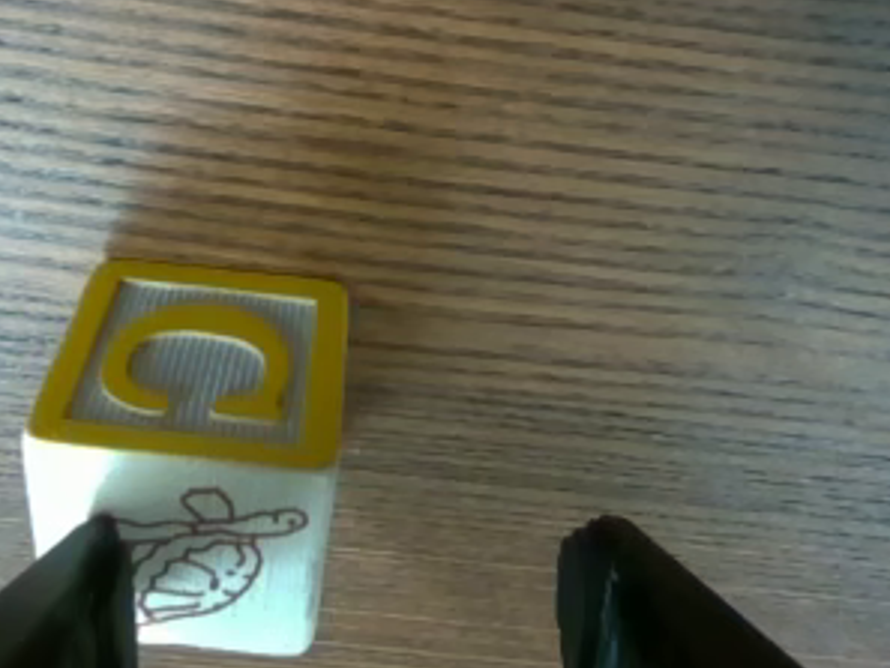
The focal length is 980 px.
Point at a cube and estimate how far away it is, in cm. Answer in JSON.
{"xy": [184, 429], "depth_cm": 9.2}
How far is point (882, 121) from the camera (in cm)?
10.2
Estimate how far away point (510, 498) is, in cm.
13.6
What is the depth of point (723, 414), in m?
0.13
